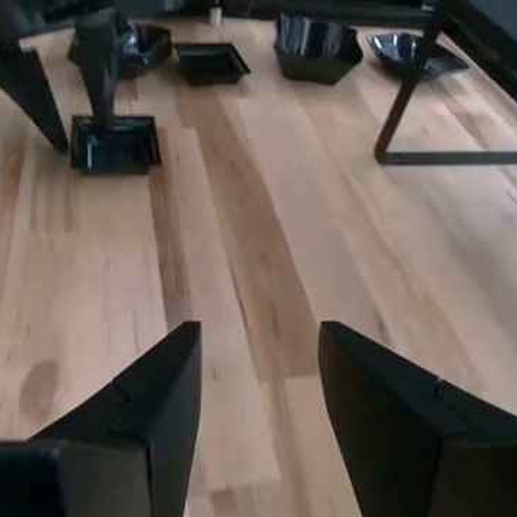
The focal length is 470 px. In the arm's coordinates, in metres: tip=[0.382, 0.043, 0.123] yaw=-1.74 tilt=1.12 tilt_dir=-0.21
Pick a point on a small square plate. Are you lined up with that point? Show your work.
Small square plate: at (211, 63)
Where the gripper would land if lowered vertically: (222, 506)
Gap right in the picture: about -0.013 m
Gap up in the picture: about 0.378 m
Picture right, in the arm's axes = (cos(yaw), sin(yaw)) = (cos(-1.74), sin(-1.74)) = (-0.168, -0.986)
Picture up, in the arm's axes = (-sin(yaw), cos(yaw)) = (0.986, -0.168)
Move = gap right * picture right + gap up * picture up = -0.013 * (-0.168, -0.986) + 0.378 * (0.986, -0.168) = (0.375, -0.051) m
New position = tip + move = (0.382, 0.043) + (0.375, -0.051) = (0.757, -0.008) m
Length of the move = sqrt(0.375^2 + (-0.051)^2) = 0.378 m
Lined up (within 0.02 m)? 0.378 >= 0.02, so no
